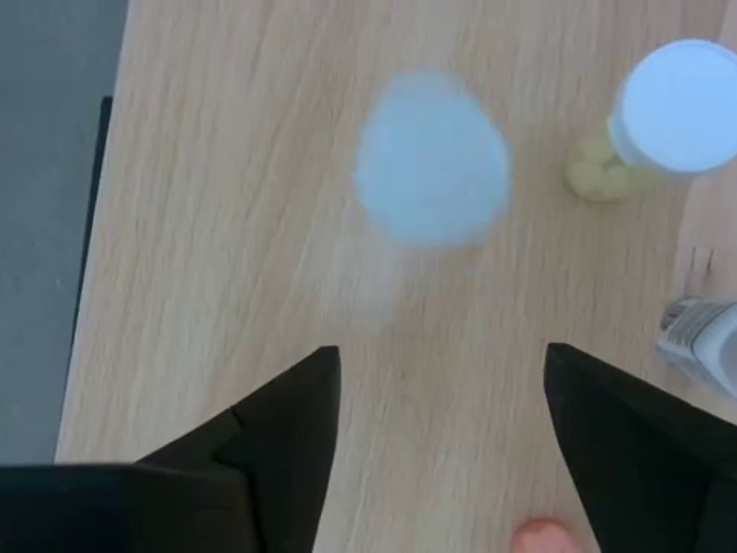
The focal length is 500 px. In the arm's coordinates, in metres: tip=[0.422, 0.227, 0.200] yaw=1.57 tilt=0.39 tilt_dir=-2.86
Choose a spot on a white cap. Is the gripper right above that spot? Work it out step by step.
White cap: pixel (676, 114)
Spot straight below the gripper: (446, 345)
Gap right in the image ~ 0.046 m
Gap up in the image ~ 0.052 m
Image right, in the arm's axes = (cos(yaw), sin(yaw)) = (cos(1.57), sin(1.57)) = (0.001, 1.000)
Image up, in the arm's axes = (-sin(yaw), cos(yaw)) = (-1.000, 0.001)
Move = gap right * image right + gap up * image up = 0.046 * (0.001, 1.000) + 0.052 * (-1.000, 0.001) = (-0.052, 0.046) m
Goal = tip + move = (0.422, 0.227) + (-0.052, 0.046) = (0.370, 0.273) m
Length of the move = sqrt((-0.052)**2 + 0.046**2) = 0.069 m
Lined up (within 0.02 m)? 0.069 >= 0.02, so no
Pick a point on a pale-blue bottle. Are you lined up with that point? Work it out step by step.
Pale-blue bottle: pixel (432, 157)
Spot straight below the gripper: (446, 345)
Gap right in the image ~ -0.004 m
Gap up in the image ~ 0.061 m
Image right, in the arm's axes = (cos(yaw), sin(yaw)) = (cos(1.57), sin(1.57)) = (0.001, 1.000)
Image up, in the arm's axes = (-sin(yaw), cos(yaw)) = (-1.000, 0.001)
Move = gap right * image right + gap up * image up = -0.004 * (0.001, 1.000) + 0.061 * (-1.000, 0.001) = (-0.061, -0.004) m
Goal = tip + move = (0.422, 0.227) + (-0.061, -0.004) = (0.361, 0.223) m
Length of the move = sqrt((-0.061)**2 + (-0.004)**2) = 0.061 m
Lined up (within 0.02 m)? 0.061 >= 0.02, so no
